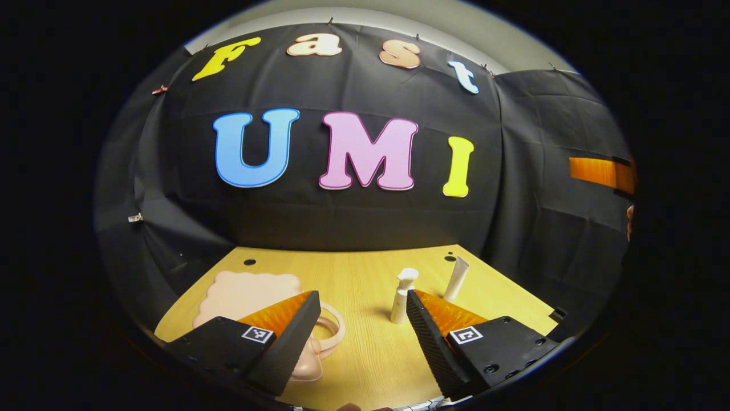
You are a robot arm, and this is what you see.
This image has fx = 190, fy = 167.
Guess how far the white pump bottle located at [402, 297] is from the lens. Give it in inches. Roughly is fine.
Somewhere near 14 in.
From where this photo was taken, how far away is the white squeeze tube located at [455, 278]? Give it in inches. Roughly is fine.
Roughly 17 in from the viewpoint.
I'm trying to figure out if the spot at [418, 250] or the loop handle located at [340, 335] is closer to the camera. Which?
It's the loop handle located at [340, 335].
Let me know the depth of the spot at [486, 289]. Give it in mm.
The spot at [486, 289] sits about 510 mm away.
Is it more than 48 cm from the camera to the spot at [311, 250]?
Yes
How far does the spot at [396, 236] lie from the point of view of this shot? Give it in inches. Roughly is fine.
Estimated at 31 in.
